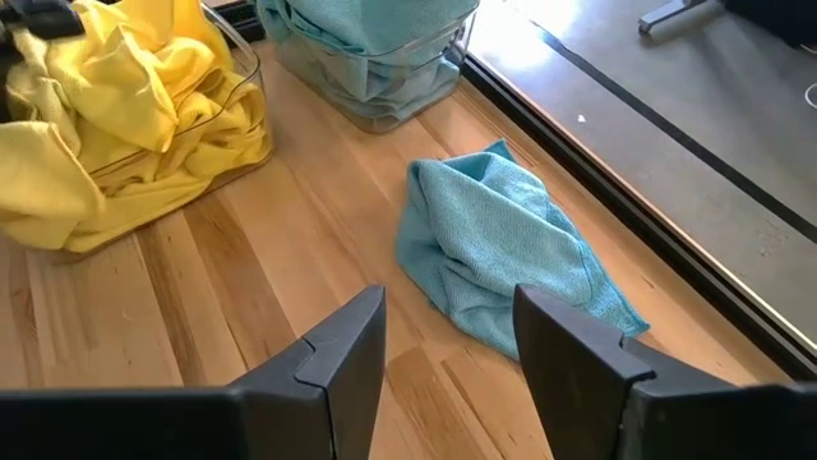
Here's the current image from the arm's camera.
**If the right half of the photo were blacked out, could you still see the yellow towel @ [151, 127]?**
Yes.

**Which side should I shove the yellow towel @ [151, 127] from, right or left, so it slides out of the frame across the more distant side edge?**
Left.

